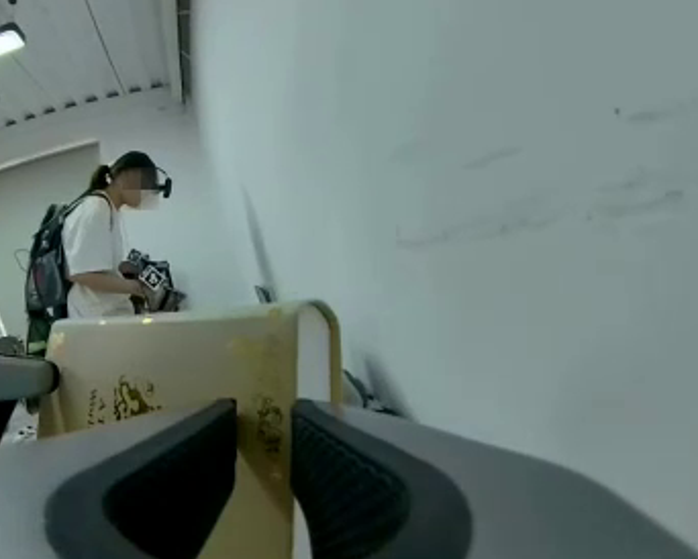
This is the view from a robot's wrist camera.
how far away is the point at (117,58) from the camera in this shot
Use metres. Roughly is fine. -> Roughly 1.7 m from the viewpoint.
how far away is the point at (115,35) from the camera in this shot
Use metres. Roughly is fine. -> Roughly 1.5 m from the viewpoint.
how far away is the point at (7,145) from the camera in this shot
Use metres. Roughly is fine. -> Roughly 1.7 m from the viewpoint.
how far away is the point at (141,221) from the camera in this shot
Use metres. Roughly is fine. -> Roughly 2.6 m from the viewpoint.
